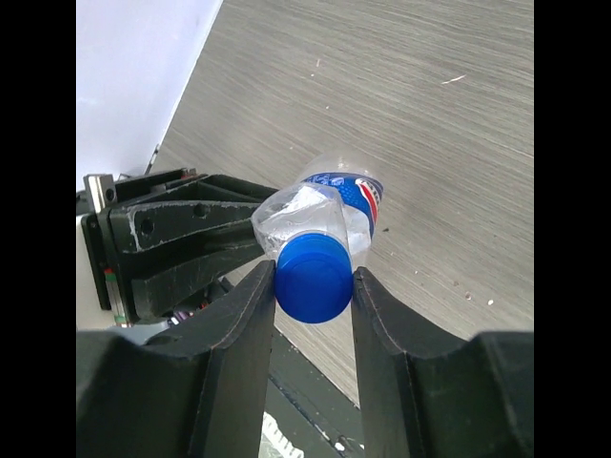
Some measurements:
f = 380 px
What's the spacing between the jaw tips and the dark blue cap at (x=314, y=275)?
0.016 metres
